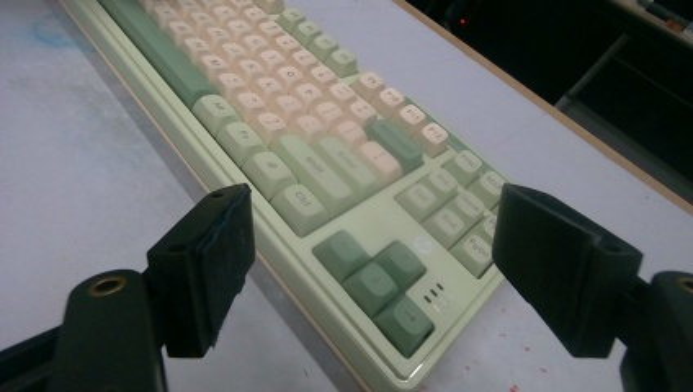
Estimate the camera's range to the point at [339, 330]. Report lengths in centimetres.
Approximately 14.0cm.
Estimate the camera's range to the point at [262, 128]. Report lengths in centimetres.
Approximately 18.3cm.
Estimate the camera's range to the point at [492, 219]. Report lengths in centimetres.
Approximately 18.6cm.
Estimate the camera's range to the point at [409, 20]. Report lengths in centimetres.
Approximately 46.3cm.
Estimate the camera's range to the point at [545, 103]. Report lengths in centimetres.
Approximately 47.9cm.
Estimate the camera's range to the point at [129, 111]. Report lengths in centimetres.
Approximately 19.8cm.
